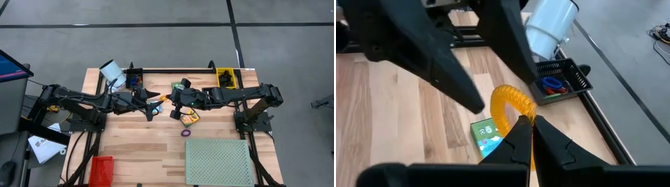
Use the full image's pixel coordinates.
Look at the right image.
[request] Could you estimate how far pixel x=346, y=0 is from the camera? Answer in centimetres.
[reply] Pixel x=346, y=0 lies at roughly 9.0 centimetres from the camera.
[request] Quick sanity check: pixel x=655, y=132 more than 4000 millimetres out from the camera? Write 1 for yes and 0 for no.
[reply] 0
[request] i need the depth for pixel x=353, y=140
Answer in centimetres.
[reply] The range from the camera to pixel x=353, y=140 is 37.5 centimetres.
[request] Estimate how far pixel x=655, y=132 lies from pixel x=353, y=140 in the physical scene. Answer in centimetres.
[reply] Pixel x=655, y=132 lies at a distance from pixel x=353, y=140 of about 202.3 centimetres.
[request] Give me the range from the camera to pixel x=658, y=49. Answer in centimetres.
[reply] Pixel x=658, y=49 has a depth from the camera of 245.3 centimetres.
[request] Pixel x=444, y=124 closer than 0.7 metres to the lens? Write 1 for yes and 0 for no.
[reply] 1
